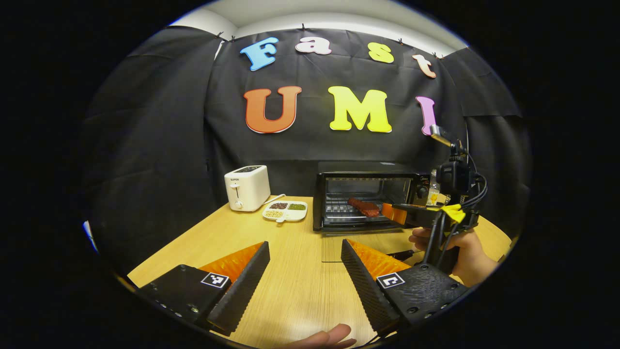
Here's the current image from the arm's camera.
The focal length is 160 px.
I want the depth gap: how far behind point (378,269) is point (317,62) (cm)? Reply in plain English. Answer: The distance from the camera to point (317,62) exceeds that to point (378,269) by 58.9cm.
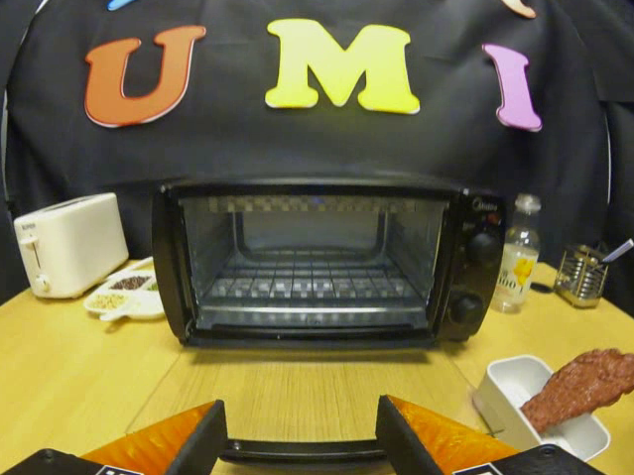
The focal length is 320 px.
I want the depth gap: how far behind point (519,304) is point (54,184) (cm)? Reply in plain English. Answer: The distance from the camera to point (54,184) exceeds that to point (519,304) by 20.2cm.
